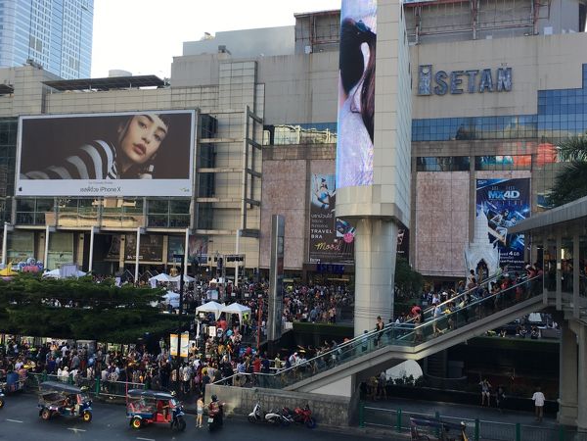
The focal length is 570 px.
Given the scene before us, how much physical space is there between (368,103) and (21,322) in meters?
22.3

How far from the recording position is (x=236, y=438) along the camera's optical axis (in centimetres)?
1947

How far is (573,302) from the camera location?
18.5 metres

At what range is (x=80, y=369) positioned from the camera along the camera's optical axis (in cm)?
2689

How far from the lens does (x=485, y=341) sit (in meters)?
32.1

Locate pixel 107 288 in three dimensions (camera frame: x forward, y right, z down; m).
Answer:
(31.05, -10.23, 3.73)

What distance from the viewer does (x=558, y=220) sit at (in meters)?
17.7

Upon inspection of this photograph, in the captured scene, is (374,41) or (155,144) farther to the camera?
(155,144)

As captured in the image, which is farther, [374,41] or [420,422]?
[374,41]

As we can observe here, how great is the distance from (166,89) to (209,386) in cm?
5410

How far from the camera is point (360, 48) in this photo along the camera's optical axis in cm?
2885

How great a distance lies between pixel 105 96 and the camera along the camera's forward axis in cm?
7199

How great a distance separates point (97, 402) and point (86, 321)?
670cm

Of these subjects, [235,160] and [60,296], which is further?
[235,160]

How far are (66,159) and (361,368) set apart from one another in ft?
178

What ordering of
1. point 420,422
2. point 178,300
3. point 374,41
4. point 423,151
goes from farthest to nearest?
point 423,151, point 178,300, point 374,41, point 420,422

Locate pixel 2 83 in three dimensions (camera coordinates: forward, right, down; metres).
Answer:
(77.45, -39.94, -18.73)

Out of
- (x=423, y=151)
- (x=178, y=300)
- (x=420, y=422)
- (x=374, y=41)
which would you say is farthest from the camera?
(x=423, y=151)

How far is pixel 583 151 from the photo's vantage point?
24.4m

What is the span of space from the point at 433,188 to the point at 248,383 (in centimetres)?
4204

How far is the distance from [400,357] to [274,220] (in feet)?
36.4

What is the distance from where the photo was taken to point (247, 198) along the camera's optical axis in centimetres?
6418

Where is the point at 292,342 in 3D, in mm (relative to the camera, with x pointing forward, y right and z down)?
(35971, -96, 7708)
